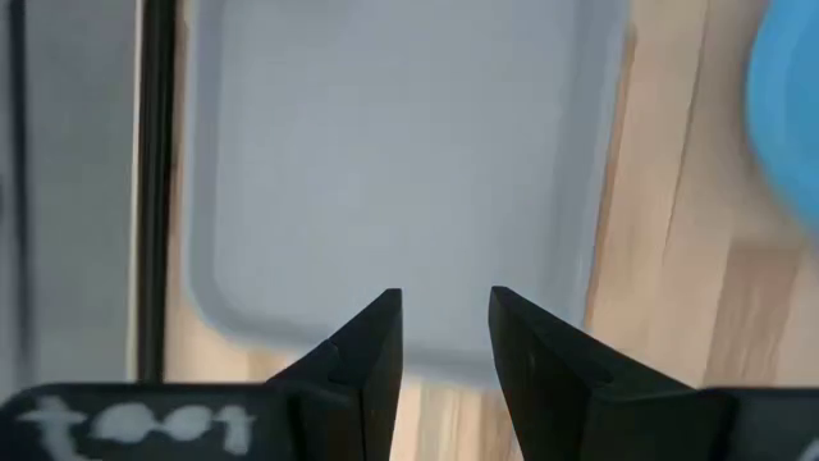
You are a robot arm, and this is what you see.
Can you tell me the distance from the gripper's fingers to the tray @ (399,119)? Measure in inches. 10.3 in.
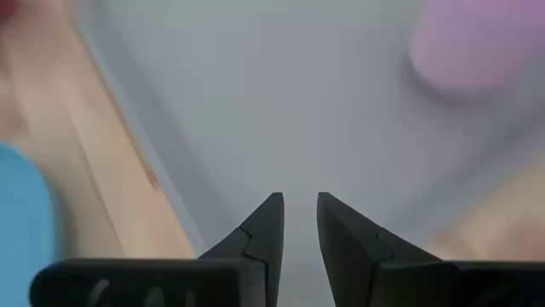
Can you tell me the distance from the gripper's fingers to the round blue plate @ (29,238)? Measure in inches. 10.2 in.
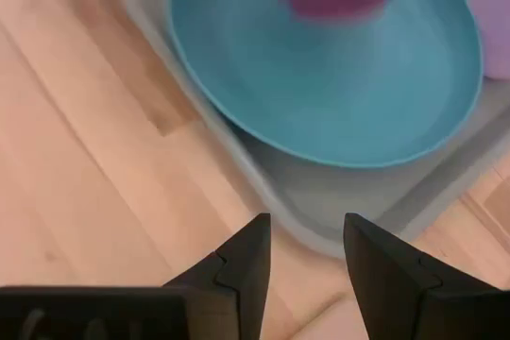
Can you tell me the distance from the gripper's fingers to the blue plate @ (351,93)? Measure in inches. 6.7 in.
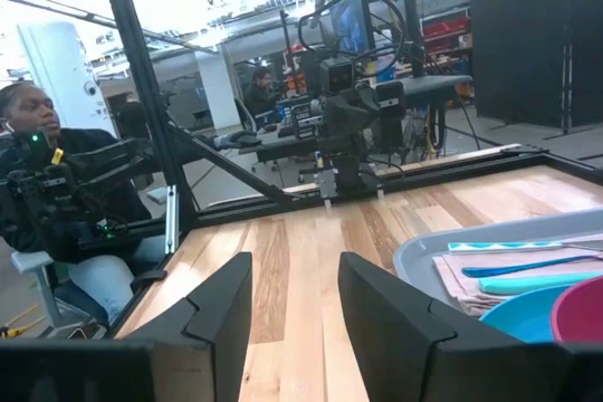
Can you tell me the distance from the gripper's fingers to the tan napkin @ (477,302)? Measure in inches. 12.9 in.
